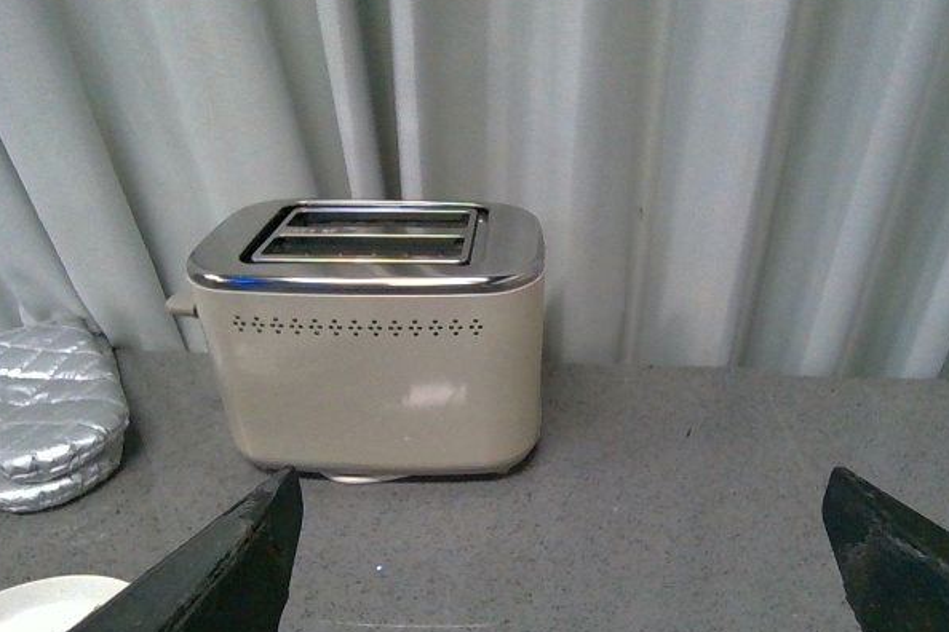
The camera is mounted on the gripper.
<question>Identify whether the plate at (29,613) is left or right of the gripper in the image.</question>
<answer>Left</answer>
<question>I need the distance between the fingertips and the toaster.</question>
<answer>Around 13.2 inches</answer>
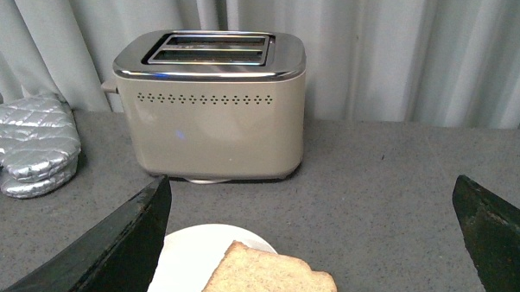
<question>Identify whether the plate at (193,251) is left or right of the gripper in the image.</question>
<answer>Left</answer>
<question>I need the distance between the fingertips and the bread.</question>
<answer>Around 11.6 inches</answer>
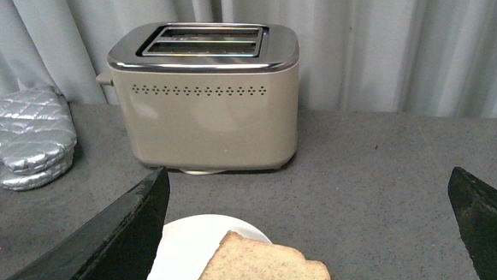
<question>Identify whether the bread is left or right of the gripper in the image.</question>
<answer>Left</answer>
<question>I need the distance between the fingertips and the plate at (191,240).</question>
<answer>Around 14.0 inches</answer>
